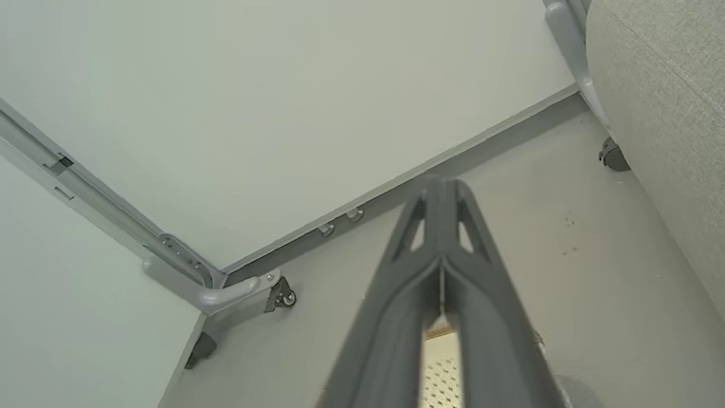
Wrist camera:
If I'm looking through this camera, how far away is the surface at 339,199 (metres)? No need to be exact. Somewhere near 1.03m.
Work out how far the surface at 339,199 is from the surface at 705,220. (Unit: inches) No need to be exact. 31in
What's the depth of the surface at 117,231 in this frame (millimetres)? Approximately 1008mm.
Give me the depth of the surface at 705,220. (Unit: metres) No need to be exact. Roughly 0.29m.
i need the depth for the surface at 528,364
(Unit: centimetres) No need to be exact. I'd say 6cm.
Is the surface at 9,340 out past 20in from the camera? yes
